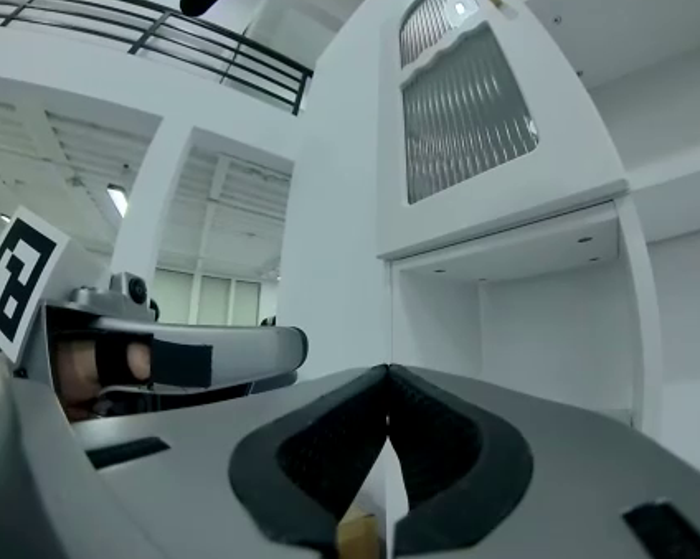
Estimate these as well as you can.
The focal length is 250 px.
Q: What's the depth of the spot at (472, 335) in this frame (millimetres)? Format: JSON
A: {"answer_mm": 412}
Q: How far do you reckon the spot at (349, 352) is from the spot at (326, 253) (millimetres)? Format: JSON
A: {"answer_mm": 435}
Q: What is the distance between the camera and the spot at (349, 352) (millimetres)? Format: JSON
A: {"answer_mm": 848}
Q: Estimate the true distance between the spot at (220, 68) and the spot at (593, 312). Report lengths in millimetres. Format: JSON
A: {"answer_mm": 2781}
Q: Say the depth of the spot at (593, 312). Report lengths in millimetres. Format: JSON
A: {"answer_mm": 267}
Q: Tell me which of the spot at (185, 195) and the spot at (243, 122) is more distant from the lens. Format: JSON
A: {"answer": "spot at (185, 195)"}
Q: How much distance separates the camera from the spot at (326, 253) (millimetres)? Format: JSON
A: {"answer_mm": 1072}
